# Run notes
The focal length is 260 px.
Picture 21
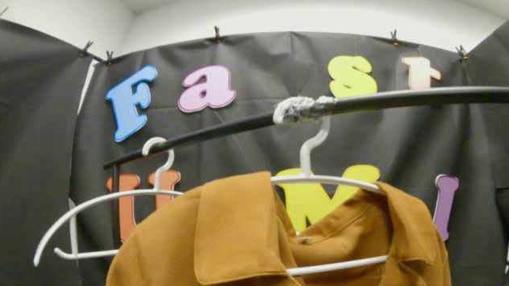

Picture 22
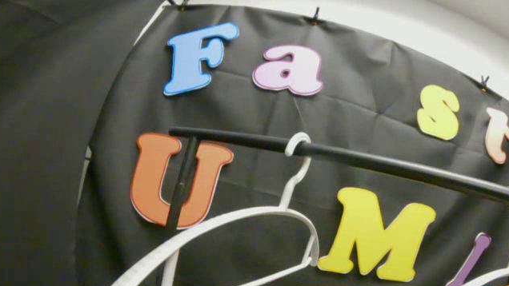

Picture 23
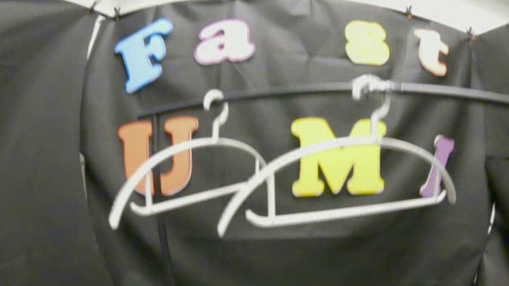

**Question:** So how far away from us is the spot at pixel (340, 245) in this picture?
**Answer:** ~28.5 in.

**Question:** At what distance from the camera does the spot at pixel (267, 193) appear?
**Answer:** ~30.5 in.

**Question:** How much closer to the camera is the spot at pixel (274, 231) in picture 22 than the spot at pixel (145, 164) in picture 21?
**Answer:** 8.3 in.

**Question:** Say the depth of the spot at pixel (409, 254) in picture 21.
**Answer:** ~6.2 in.

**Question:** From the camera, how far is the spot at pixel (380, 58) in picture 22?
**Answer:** ~30.1 in.

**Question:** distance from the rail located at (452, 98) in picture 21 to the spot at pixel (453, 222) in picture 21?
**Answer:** ~27.8 in.

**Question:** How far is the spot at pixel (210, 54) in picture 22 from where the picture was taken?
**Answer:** ~30.6 in.

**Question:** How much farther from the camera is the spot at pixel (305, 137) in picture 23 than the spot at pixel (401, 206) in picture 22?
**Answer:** 7.5 in.

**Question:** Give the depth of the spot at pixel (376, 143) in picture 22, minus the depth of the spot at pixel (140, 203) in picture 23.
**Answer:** -4.4 in.

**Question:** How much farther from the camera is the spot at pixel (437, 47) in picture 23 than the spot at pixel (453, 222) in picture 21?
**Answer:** 6.8 in.

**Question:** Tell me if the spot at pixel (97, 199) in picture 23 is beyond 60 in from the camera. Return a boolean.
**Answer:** False

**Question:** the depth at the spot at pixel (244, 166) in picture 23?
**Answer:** ~31.5 in.

